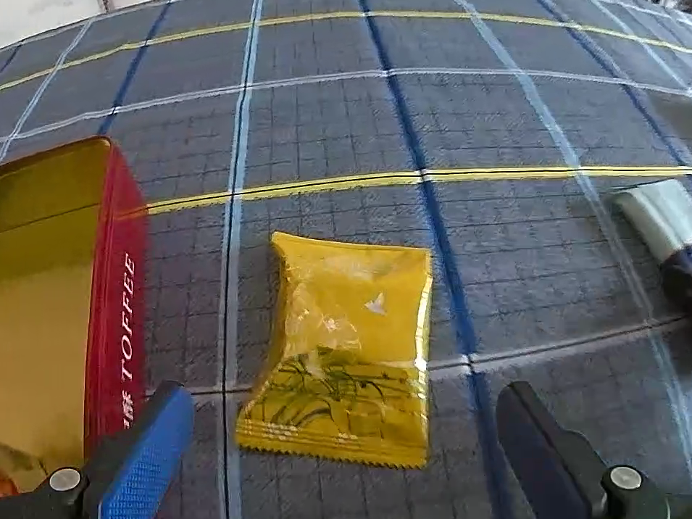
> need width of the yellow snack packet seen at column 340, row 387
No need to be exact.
6 centimeters
